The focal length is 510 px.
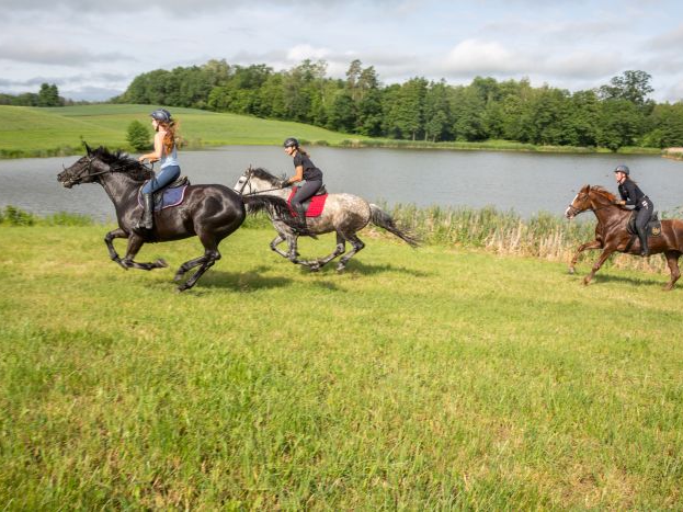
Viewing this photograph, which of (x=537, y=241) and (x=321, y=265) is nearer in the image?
(x=321, y=265)

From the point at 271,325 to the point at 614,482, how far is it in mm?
4697

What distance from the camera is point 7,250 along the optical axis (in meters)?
12.0

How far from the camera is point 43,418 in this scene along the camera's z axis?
4.21 meters

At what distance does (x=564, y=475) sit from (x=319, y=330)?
3868mm

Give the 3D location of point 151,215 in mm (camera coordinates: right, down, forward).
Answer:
(-3345, -715, 9081)

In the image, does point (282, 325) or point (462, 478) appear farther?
point (282, 325)

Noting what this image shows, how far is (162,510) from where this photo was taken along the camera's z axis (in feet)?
11.5

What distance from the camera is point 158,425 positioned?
4.17 metres

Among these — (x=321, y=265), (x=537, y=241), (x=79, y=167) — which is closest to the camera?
(x=79, y=167)

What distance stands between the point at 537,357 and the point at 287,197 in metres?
6.94

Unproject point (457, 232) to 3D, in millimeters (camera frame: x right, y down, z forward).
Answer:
(4702, -931, 20798)

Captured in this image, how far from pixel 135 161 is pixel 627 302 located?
11286 millimetres

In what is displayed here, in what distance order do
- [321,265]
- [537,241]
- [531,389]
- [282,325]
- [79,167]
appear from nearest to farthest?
[531,389]
[282,325]
[79,167]
[321,265]
[537,241]

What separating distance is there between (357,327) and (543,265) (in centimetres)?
1094

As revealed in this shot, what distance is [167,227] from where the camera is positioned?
9.28 metres

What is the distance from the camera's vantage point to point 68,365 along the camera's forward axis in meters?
5.17

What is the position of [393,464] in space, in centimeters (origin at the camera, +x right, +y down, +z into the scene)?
(41, 165, 408)

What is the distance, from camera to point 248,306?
28.3 ft

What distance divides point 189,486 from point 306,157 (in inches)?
348

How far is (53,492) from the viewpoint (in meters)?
3.39

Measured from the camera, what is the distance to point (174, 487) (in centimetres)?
369
